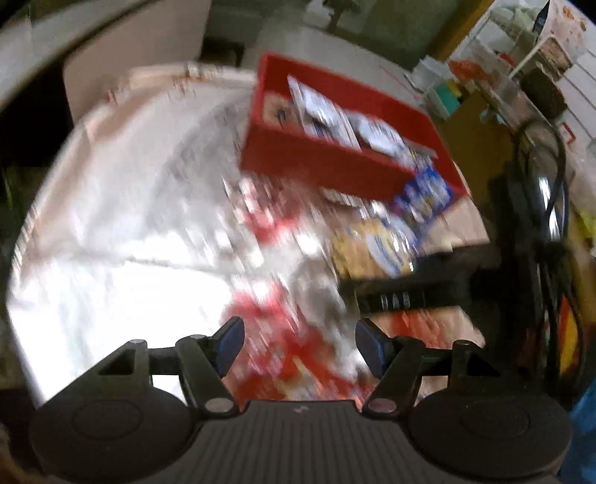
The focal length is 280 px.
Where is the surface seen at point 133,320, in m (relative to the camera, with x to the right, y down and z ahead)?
(-0.127, 0.047, 0.180)

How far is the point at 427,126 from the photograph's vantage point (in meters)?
0.378

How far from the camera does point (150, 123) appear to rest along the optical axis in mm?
254

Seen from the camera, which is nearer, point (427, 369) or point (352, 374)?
point (427, 369)

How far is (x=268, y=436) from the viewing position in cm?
5.0

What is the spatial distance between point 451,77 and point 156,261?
4.606 ft

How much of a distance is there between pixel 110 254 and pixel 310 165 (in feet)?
0.663

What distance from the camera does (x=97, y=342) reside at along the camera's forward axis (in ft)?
0.535

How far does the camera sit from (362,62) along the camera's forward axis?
1.214 meters

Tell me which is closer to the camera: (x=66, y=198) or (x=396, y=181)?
(x=66, y=198)

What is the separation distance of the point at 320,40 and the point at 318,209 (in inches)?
58.57

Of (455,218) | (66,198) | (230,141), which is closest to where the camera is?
(66,198)

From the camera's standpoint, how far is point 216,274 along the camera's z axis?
0.218m

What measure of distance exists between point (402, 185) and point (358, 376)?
0.208 m

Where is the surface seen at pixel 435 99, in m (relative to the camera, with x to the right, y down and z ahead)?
(0.638, -0.756, 1.040)

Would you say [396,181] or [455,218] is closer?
[396,181]

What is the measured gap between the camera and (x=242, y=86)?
339 millimetres

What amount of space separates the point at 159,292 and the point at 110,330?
2.03 inches

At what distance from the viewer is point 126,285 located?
0.615 feet

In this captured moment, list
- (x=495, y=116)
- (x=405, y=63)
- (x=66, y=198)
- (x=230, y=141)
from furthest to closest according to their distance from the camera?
(x=405, y=63) → (x=495, y=116) → (x=230, y=141) → (x=66, y=198)

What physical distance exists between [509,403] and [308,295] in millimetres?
198

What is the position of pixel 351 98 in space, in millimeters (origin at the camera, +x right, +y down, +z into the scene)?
(76, -239, 358)

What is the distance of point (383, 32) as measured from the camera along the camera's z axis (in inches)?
50.14
